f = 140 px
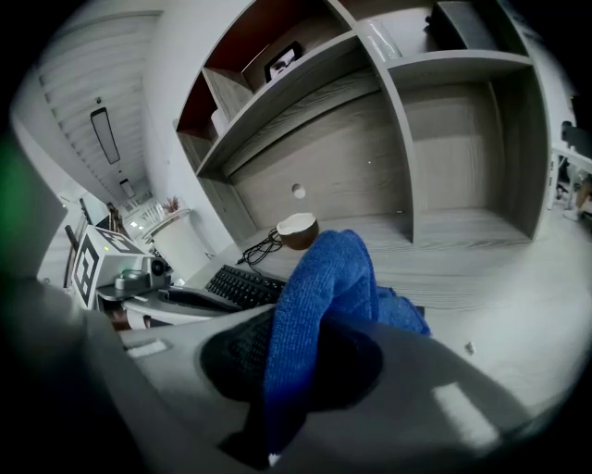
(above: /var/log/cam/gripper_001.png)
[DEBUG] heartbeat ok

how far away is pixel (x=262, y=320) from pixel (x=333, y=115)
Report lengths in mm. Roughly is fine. Roughly 393 mm
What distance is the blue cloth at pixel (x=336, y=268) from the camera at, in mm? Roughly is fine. Roughly 87 mm
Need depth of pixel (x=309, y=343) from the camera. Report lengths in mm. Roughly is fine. Roughly 66 mm
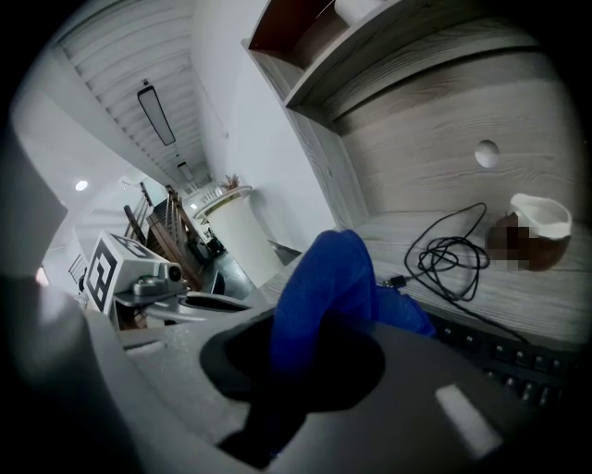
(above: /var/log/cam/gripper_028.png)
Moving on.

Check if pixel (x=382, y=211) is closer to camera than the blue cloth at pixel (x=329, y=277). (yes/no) No
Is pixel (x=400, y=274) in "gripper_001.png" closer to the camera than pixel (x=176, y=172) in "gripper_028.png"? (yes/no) Yes
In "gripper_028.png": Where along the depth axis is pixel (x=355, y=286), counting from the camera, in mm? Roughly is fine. Roughly 98 mm
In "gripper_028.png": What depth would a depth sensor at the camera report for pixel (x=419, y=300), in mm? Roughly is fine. Roughly 126 mm
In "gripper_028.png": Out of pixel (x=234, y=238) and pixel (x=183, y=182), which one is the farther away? Pixel (x=183, y=182)
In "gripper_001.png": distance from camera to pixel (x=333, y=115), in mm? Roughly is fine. Roughly 258 mm
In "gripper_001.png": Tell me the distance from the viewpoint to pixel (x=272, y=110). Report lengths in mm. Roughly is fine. Roughly 255 mm
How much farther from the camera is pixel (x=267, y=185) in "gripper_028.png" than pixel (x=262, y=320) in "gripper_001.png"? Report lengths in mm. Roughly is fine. 925 mm
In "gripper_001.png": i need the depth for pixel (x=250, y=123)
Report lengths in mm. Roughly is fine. Roughly 283 mm
